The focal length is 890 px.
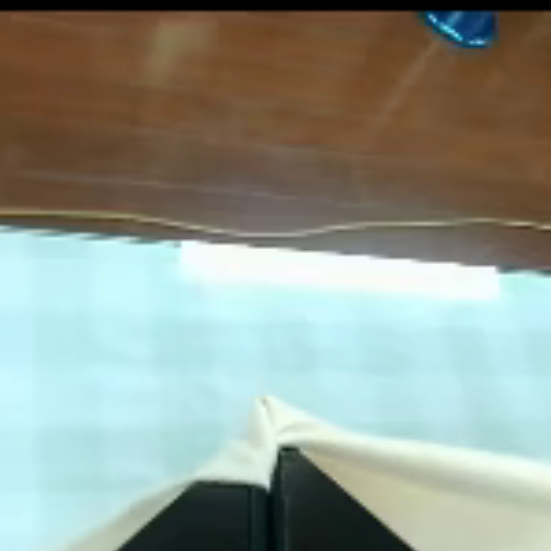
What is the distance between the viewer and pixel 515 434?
2.055 ft

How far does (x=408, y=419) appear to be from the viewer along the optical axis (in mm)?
598

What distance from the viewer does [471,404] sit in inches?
24.64

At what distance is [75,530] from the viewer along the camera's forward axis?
0.476 m

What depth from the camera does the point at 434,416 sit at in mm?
608

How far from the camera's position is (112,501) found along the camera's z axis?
49.3 cm

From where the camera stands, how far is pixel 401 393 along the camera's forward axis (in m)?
0.608

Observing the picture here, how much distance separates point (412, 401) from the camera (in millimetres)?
608
